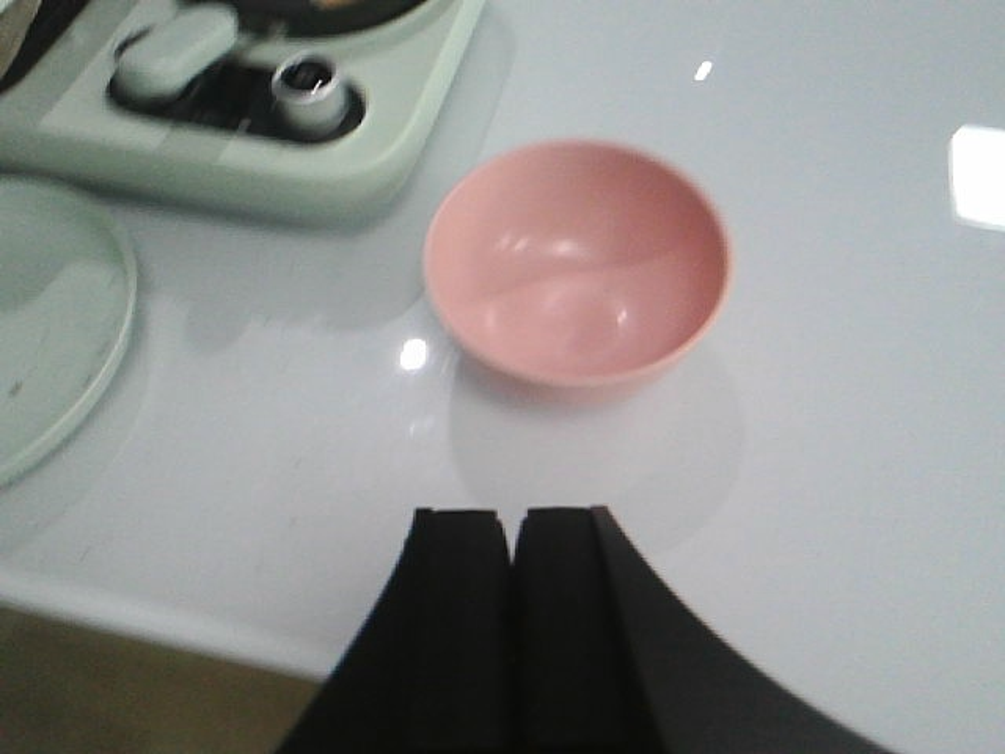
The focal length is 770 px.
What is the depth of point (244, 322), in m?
0.394
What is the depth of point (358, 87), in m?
0.395
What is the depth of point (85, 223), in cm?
41.1
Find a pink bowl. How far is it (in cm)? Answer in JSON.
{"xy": [577, 258], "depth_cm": 39.0}
